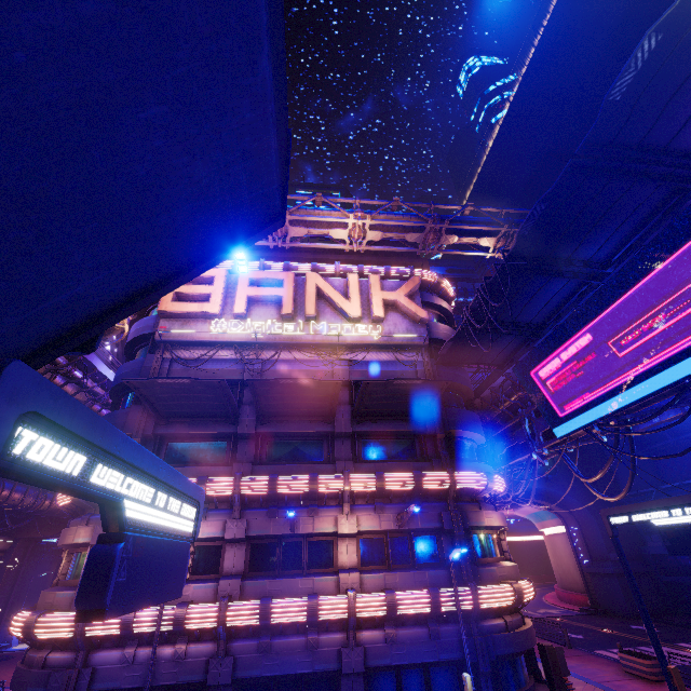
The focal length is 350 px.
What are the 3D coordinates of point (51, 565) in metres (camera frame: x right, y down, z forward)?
(-34.62, 25.85, 40.66)

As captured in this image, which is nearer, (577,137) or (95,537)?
(95,537)

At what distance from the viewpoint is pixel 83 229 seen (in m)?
3.40

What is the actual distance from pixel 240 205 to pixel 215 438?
1582 centimetres

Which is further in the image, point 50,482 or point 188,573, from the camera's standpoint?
point 188,573

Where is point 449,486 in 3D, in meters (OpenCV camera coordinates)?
(5.03, 6.81, 16.69)

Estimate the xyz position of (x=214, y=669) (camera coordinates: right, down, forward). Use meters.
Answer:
(-4.90, 12.12, 12.91)

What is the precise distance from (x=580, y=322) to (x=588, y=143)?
7.93m

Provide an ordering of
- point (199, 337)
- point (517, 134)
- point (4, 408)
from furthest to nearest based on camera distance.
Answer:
point (517, 134) → point (199, 337) → point (4, 408)

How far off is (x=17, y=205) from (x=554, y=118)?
81570 millimetres

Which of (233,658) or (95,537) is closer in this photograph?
(233,658)

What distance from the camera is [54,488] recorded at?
2.95 metres

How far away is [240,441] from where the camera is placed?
17.9 meters

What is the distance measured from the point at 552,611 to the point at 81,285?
53.8 metres

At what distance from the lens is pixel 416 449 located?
61.5 ft

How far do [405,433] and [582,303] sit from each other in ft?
34.0

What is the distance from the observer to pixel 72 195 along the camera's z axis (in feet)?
10.4

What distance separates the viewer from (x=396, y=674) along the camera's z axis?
45.5ft

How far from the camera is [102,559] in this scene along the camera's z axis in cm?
354

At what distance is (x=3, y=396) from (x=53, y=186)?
1.91 metres

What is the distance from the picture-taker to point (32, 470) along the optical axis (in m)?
2.50

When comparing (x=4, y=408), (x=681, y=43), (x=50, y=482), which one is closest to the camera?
(x=4, y=408)

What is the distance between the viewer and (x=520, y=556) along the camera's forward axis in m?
72.5
